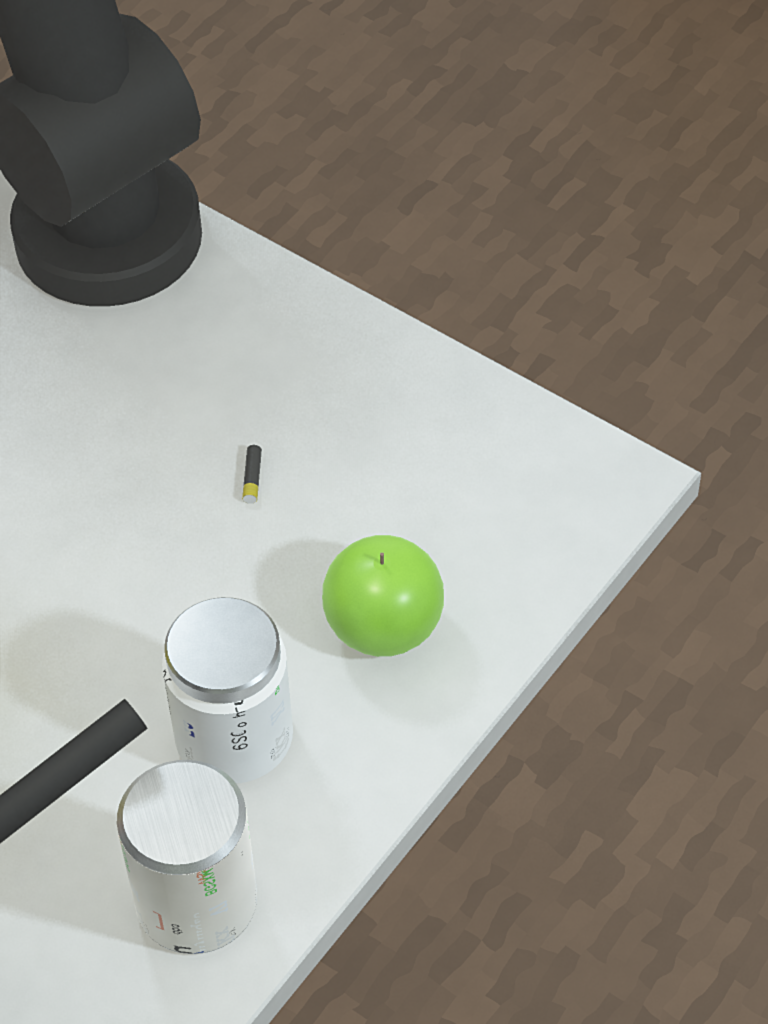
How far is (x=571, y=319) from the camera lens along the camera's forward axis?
2449mm

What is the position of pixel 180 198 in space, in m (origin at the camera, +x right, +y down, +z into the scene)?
(-0.151, -0.233, 1.683)

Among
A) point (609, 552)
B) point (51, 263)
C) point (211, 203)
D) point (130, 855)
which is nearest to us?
point (130, 855)

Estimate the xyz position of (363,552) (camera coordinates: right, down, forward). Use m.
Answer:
(-0.013, 0.026, 1.444)

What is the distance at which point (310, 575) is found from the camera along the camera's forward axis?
1.521 m

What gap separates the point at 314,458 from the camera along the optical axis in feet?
5.184

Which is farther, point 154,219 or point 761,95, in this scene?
point 761,95

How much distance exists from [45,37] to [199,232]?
0.223 metres

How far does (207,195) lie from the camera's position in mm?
2569

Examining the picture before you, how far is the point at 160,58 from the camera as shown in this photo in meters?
1.578

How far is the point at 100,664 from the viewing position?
4.860 feet

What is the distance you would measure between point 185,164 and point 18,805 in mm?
1440

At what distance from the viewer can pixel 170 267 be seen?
1.660 meters

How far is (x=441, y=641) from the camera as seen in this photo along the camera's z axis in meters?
1.488

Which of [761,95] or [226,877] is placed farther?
[761,95]

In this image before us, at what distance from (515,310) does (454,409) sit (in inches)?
34.30

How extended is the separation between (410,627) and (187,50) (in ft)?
4.738
